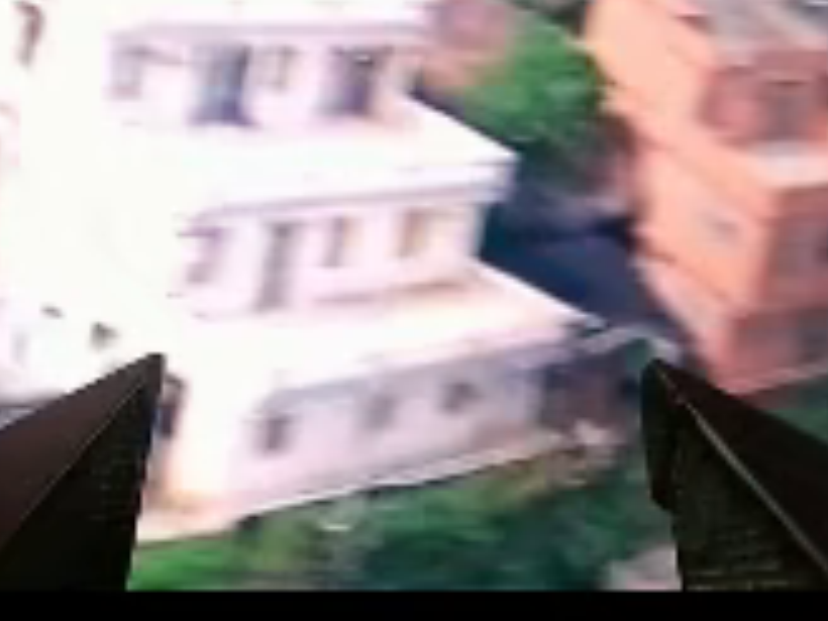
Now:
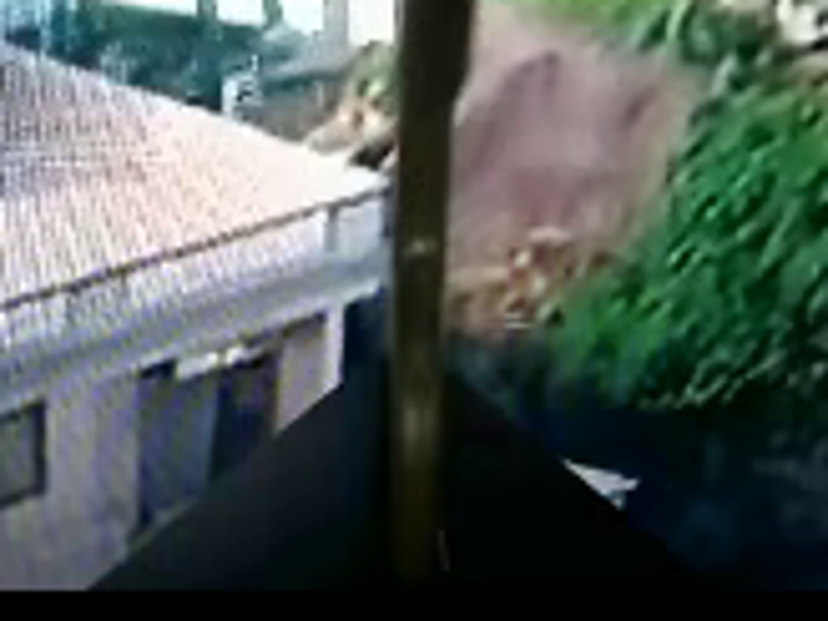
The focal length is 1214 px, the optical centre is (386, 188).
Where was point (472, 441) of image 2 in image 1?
on the gripper
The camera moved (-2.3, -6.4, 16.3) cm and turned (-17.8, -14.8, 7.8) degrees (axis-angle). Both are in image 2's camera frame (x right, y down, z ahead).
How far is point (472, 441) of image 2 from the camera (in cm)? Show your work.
Match in image 1: it moves with the camera, so can't triangulate
Depth by eye ~ 12.7 cm
